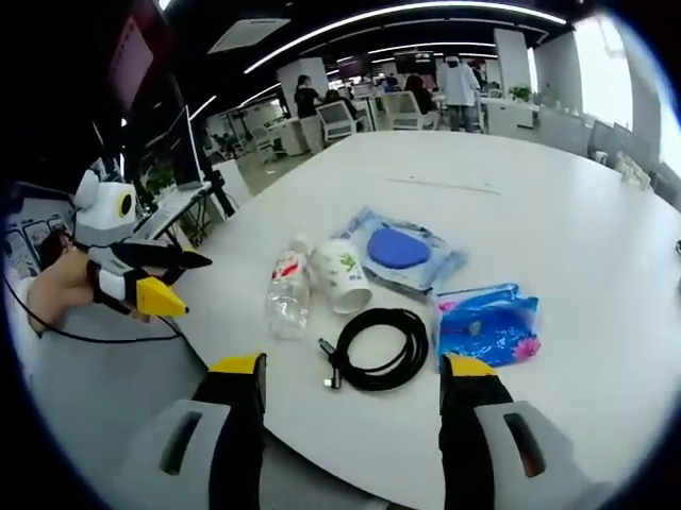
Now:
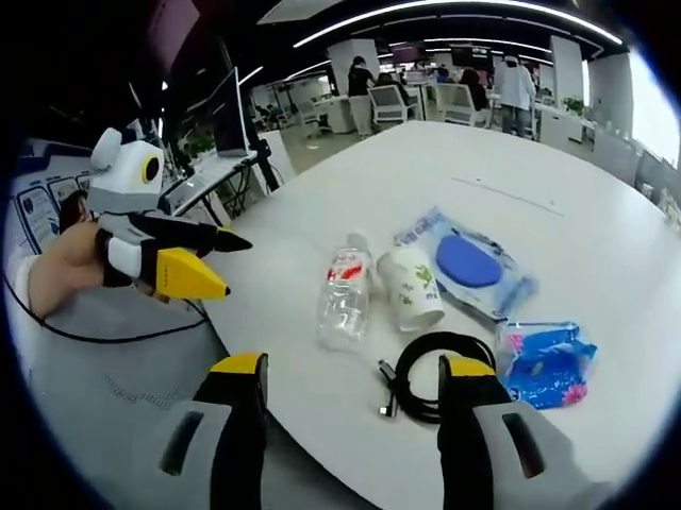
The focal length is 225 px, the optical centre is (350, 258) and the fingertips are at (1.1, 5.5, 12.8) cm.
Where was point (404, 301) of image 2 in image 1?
[331, 284]
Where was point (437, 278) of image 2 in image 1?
[366, 265]
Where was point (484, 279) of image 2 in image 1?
[412, 260]
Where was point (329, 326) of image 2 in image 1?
[276, 319]
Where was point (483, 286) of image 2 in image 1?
[411, 266]
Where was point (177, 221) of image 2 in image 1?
[149, 245]
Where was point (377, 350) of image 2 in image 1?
[319, 333]
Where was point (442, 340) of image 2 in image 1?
[376, 316]
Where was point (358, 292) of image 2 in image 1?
[295, 285]
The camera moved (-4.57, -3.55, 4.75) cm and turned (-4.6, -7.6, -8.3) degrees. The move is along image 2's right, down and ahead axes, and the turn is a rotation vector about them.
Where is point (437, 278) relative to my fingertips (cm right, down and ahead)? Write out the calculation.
Same point in image 1: (366, 265)
Lens distortion: too large to triangulate
Depth by eye: about 28.1 cm
Right of the camera: about 11.6 cm
Down from the camera: about 2.7 cm
From the fingertips = (right, down, depth) - fingertips = (11.6, 2.7, 28.1) - (1.1, 5.5, 12.8) = (10.5, -2.8, 15.3) cm
Between the fingers? no
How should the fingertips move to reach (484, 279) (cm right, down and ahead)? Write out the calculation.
Same point in image 1: (412, 260)
Lens distortion: too large to triangulate
Depth by eye: about 26.1 cm
Right of the camera: about 17.9 cm
Down from the camera: about 2.9 cm
From the fingertips = (right, down, depth) - fingertips = (17.9, 2.9, 26.1) - (1.1, 5.5, 12.8) = (16.8, -2.6, 13.3) cm
Between the fingers? no
